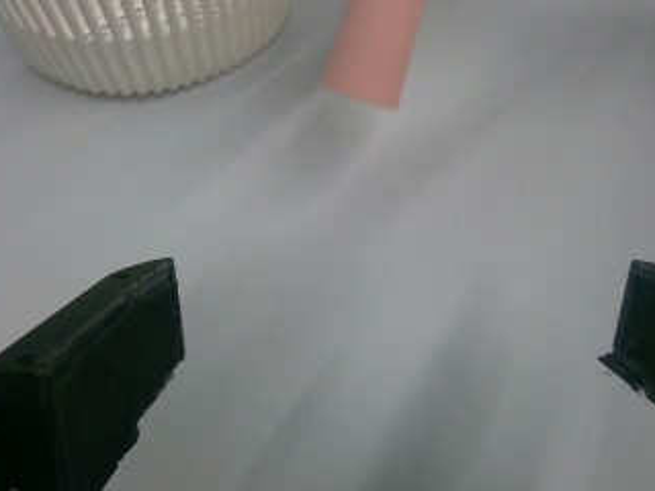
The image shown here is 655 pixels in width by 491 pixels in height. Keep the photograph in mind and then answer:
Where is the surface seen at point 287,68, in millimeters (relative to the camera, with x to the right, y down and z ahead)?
(-22, -99, 249)

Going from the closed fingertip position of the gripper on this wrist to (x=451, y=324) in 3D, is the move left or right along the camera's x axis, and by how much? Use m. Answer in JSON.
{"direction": "right", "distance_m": 0.027}

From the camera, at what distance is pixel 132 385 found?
0.246 feet

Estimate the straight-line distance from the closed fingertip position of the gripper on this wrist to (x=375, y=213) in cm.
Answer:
7.8

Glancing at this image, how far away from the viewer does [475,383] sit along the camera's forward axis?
0.475ft

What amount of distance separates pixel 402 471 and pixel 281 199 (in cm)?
11.4

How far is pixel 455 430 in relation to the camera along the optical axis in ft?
0.445

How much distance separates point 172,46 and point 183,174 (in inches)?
2.35

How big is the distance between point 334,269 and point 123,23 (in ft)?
0.444

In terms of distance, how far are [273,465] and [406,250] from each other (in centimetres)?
9.1

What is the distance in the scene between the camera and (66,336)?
0.211 feet

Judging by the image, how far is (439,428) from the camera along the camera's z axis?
0.136m

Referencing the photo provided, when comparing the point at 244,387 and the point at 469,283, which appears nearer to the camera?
the point at 244,387

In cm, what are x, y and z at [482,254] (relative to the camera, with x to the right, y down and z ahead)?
(6.3, 0.4, 17.6)

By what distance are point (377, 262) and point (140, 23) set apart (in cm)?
14.1

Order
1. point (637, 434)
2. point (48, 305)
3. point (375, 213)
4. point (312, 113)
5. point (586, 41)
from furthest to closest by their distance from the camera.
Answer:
point (586, 41), point (312, 113), point (375, 213), point (48, 305), point (637, 434)

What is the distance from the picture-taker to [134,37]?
0.196 metres

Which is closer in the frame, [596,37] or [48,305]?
[48,305]

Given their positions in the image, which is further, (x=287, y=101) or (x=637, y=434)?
(x=287, y=101)

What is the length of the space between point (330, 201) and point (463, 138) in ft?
0.260

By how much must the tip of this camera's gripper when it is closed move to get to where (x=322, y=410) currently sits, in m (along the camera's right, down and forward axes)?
(-0.019, 0.044, 0.027)

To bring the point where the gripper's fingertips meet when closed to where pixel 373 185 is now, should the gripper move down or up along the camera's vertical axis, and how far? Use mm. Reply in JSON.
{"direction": "up", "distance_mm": 34}

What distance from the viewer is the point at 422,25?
28.2 centimetres

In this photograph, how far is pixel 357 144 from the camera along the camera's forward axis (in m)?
0.214

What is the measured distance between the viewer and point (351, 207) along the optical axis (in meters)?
0.190

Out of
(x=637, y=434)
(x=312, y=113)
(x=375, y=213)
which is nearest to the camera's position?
(x=637, y=434)

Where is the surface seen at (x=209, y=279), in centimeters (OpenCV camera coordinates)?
(-4.3, 1.2, 16.8)
